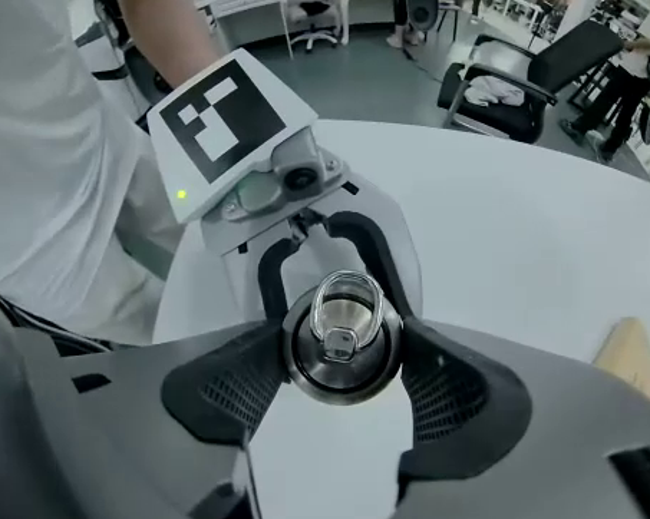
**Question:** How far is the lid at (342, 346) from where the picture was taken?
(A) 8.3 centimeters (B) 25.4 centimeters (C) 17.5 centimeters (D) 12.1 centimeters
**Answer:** A

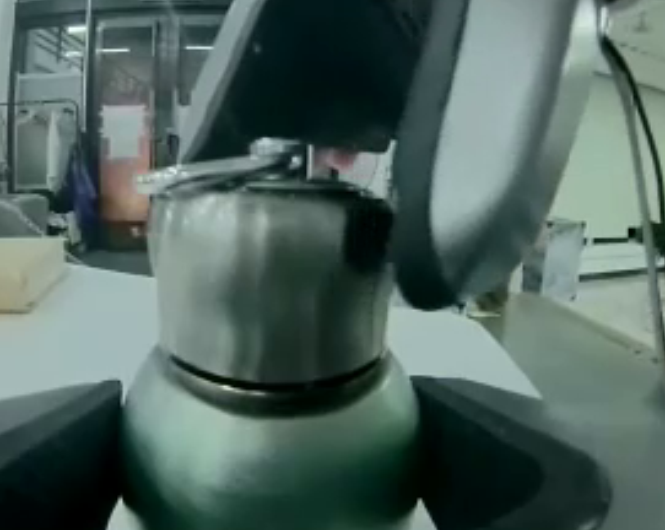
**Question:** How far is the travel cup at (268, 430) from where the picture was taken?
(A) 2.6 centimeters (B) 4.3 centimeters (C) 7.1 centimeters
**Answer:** C

